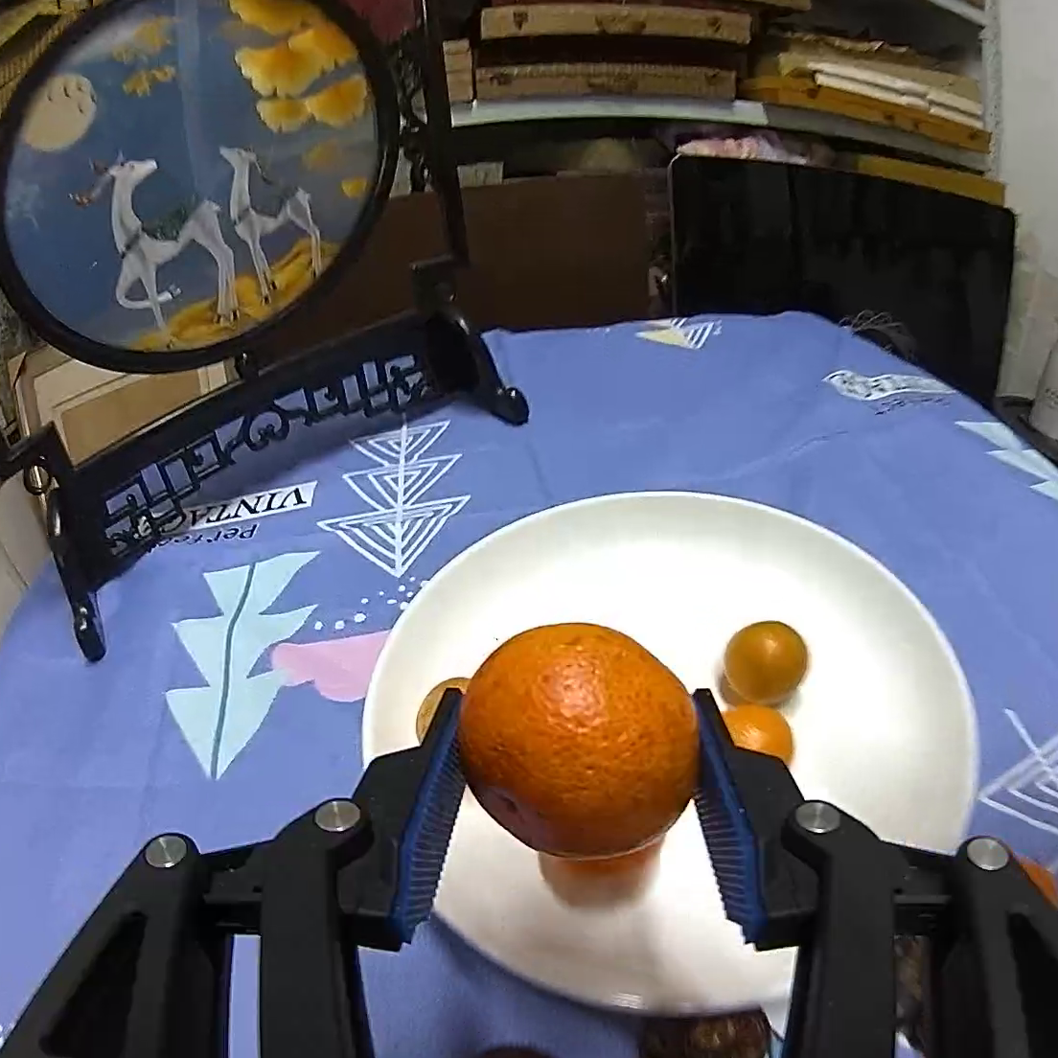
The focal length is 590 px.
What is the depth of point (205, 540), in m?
0.373
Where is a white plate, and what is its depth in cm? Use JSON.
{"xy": [677, 571], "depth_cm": 31.3}
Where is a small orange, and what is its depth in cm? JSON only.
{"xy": [581, 740], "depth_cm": 8.9}
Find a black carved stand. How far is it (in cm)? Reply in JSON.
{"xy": [117, 502], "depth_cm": 33.2}
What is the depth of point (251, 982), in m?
0.158
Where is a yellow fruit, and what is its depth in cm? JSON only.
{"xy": [762, 662], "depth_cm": 23.3}
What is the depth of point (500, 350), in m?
0.596
